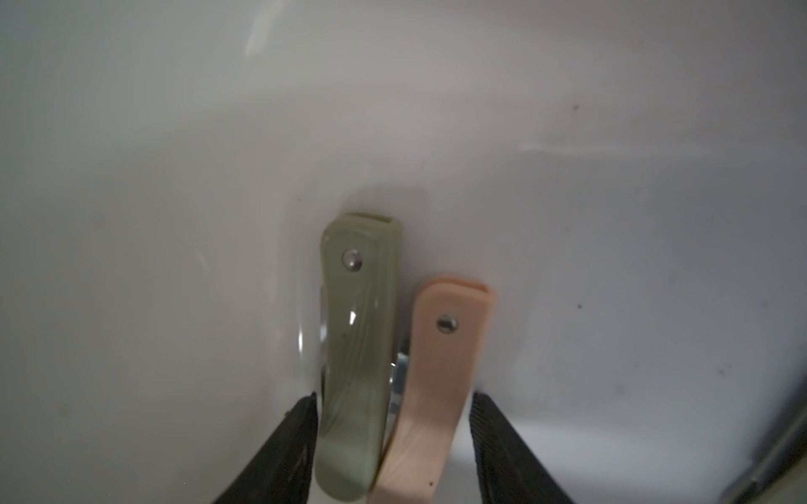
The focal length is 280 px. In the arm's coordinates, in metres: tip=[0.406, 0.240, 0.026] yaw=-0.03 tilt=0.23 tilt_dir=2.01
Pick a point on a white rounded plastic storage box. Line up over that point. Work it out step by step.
White rounded plastic storage box: at (610, 195)
Where the gripper would land: (395, 413)
Offset right in the image ≈ 0.056 m
Offset up in the image ≈ 0.069 m
Image right, in the arm's axes = (cos(yaw), sin(yaw)) = (cos(-0.03), sin(-0.03)) = (1.000, -0.030)
Image up, in the arm's axes = (-sin(yaw), cos(yaw)) = (0.030, 1.000)
Move = offset right × image right + offset up × image up = 0.056 × (1.000, -0.030) + 0.069 × (0.030, 1.000) = (0.058, 0.067) m
Goal = tip + move = (0.406, 0.240) + (0.058, 0.067) = (0.464, 0.307) m
Distance to move = √(0.058² + 0.067²) = 0.089 m
Lined up already (within 0.02 m)? 0.089 ≥ 0.02, so no
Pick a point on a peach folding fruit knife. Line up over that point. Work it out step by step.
Peach folding fruit knife: at (436, 371)
Where the gripper would land: (395, 413)
Offset right in the image ≈ 0.012 m
Offset up in the image ≈ 0.019 m
Image right, in the arm's axes = (cos(yaw), sin(yaw)) = (cos(-0.03), sin(-0.03)) = (1.000, -0.030)
Image up, in the arm's axes = (-sin(yaw), cos(yaw)) = (0.030, 1.000)
Move = offset right × image right + offset up × image up = 0.012 × (1.000, -0.030) + 0.019 × (0.030, 1.000) = (0.013, 0.019) m
Goal = tip + move = (0.406, 0.240) + (0.013, 0.019) = (0.419, 0.259) m
Distance to move = √(0.013² + 0.019²) = 0.023 m
Lined up already (within 0.02 m)? 0.023 ≥ 0.02, so no
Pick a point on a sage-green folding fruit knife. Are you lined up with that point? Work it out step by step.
Sage-green folding fruit knife: at (355, 349)
Where the gripper would land: (395, 413)
Offset right in the image ≈ -0.011 m
Offset up in the image ≈ 0.028 m
Image right, in the arm's axes = (cos(yaw), sin(yaw)) = (cos(-0.03), sin(-0.03)) = (1.000, -0.030)
Image up, in the arm's axes = (-sin(yaw), cos(yaw)) = (0.030, 1.000)
Move = offset right × image right + offset up × image up = -0.011 × (1.000, -0.030) + 0.028 × (0.030, 1.000) = (-0.010, 0.028) m
Goal = tip + move = (0.406, 0.240) + (-0.010, 0.028) = (0.396, 0.268) m
Distance to move = √((-0.010)² + 0.028²) = 0.030 m
Lined up (within 0.02 m)? 0.030 ≥ 0.02, so no
